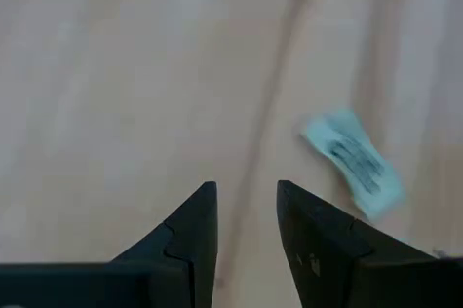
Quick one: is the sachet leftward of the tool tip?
No.
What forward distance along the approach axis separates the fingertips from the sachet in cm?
5.7 cm more.
